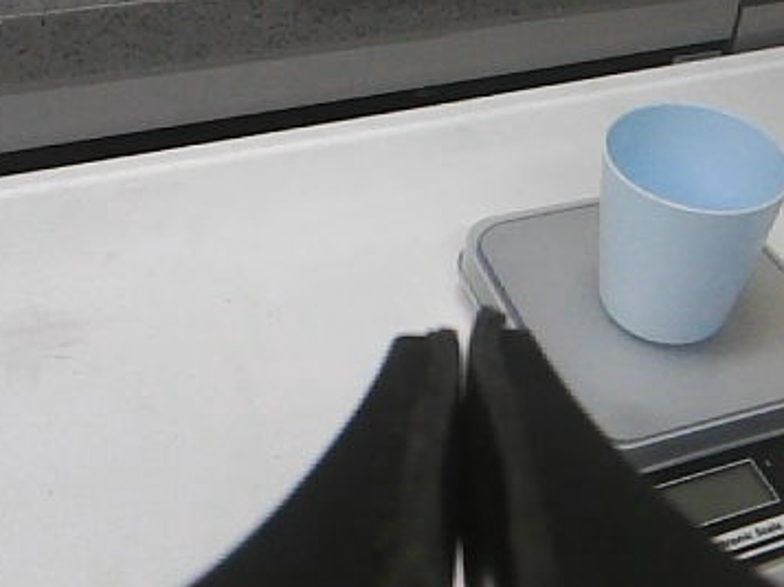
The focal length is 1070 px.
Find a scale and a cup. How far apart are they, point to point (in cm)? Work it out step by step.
Scale: pixel (758, 427), depth ≈ 44.2 cm
Cup: pixel (695, 181), depth ≈ 46.1 cm
Difference in the image plane ≈ 10.2 cm
Depth difference = 46.1 − 44.2 = 1.9 cm
Total distance = √(difference in the image plane² + depth difference²) = √(10.2² + 1.9²) = 10.4 cm
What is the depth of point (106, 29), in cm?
55.2
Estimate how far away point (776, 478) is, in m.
0.427
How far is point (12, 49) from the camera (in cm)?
53.9
